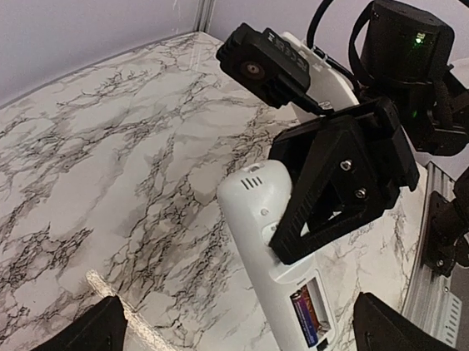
end effector to the battery near column 298, row 299 axial	0.042 m
the battery near column 298, row 299 L/R	Right
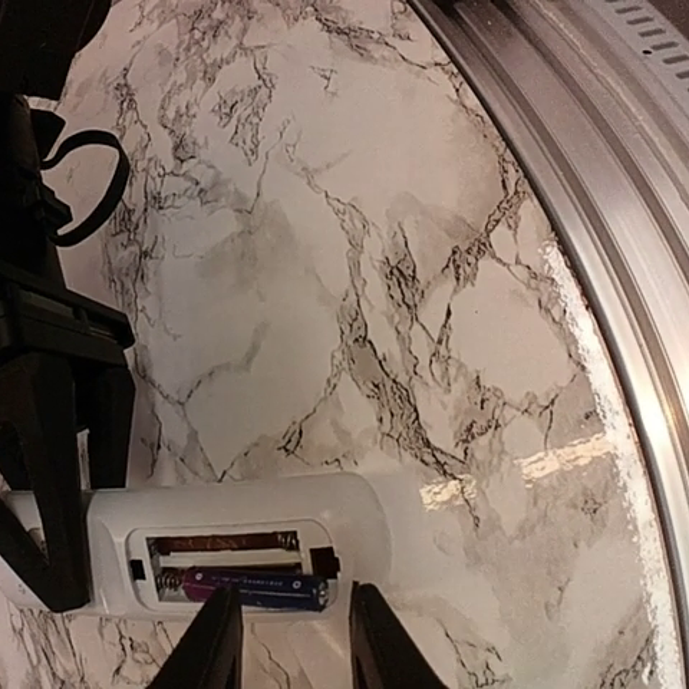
end effector to the battery near column 263, row 589 axial	0.024 m
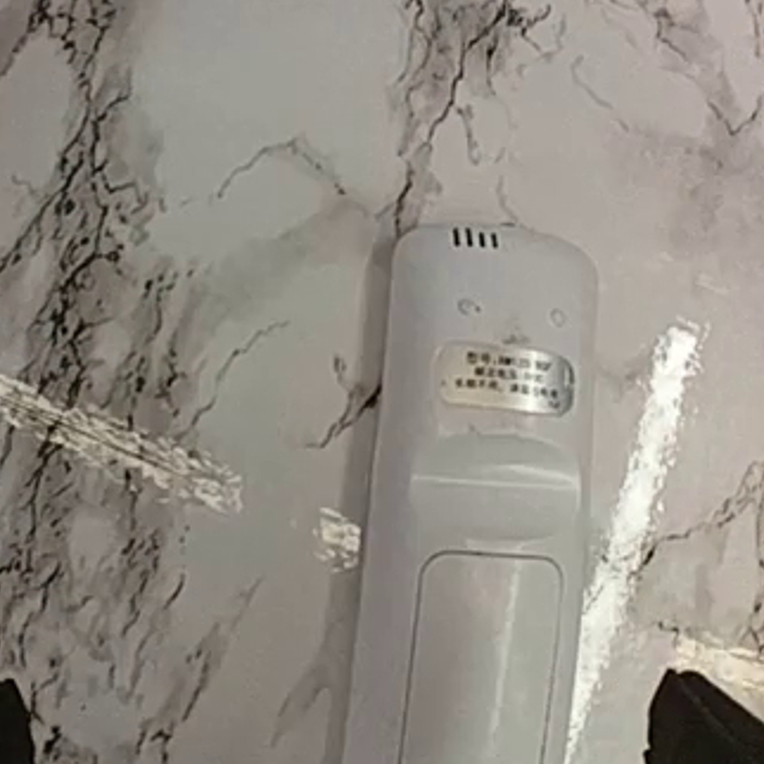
end effector to the grey label near column 482, row 376 axial	0.069 m
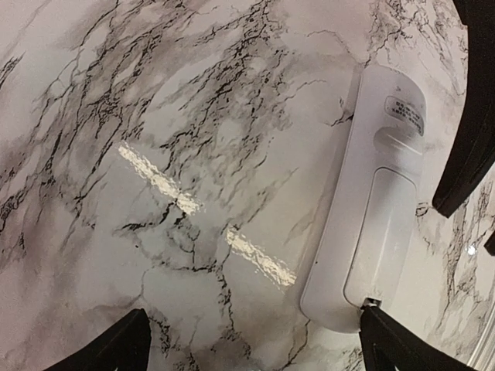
end effector to the grey label near column 397, row 108 axial	0.056 m
